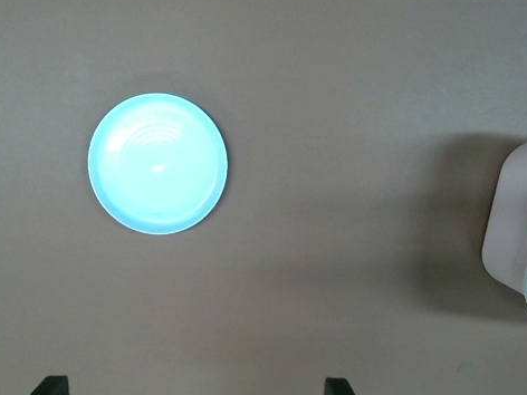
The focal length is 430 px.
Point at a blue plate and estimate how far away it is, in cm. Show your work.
Position in the image: (156, 153)
Opposite edges: (88, 164), (227, 164)
Size in pixels = 227 - 88 = 139 px
True size: about 18.6 cm
Distance = focal length * true size / size in pixels = 430 * 18.6 / 139 = 57.5 cm
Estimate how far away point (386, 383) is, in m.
0.644
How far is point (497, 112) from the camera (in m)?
0.573
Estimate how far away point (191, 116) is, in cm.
57.1
